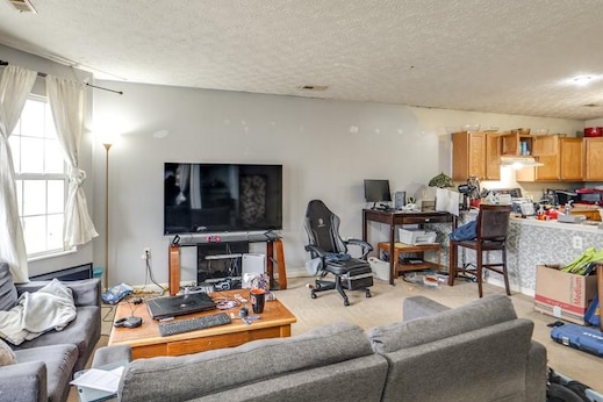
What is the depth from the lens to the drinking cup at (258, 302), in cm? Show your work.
Edge pixels: (258, 288), (256, 314)
Physical size across the view ≈ 18.7 cm
Apparent size = √((258 - 256)² + (314 - 288)²) = 26 px
Focal length ≈ 350 px
Distance from the camera = focal length × physical size / apparent size = 350 × 18.7 / 26 = 251.7 cm
